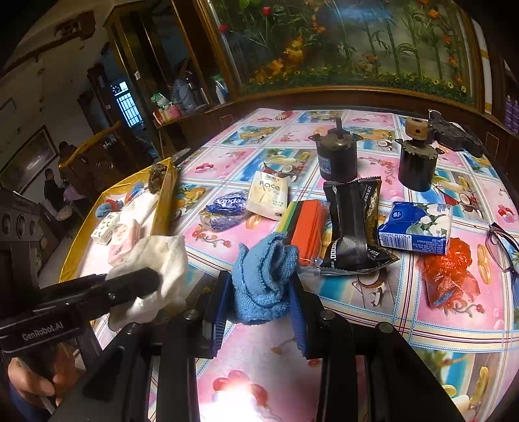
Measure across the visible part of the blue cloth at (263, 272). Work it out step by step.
Physical size ≈ 5.6 cm
Endpoints: (253, 324), (271, 233)
Size in pixels = √((271 - 253)² + (324 - 233)²) = 93 px
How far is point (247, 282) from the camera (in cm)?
10.4
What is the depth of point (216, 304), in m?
0.087
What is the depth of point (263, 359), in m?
0.136
